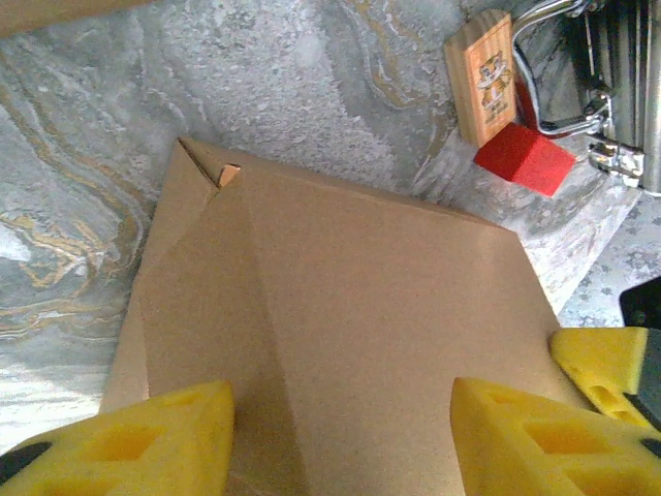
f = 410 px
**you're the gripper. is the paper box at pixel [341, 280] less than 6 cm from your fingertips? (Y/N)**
Y.

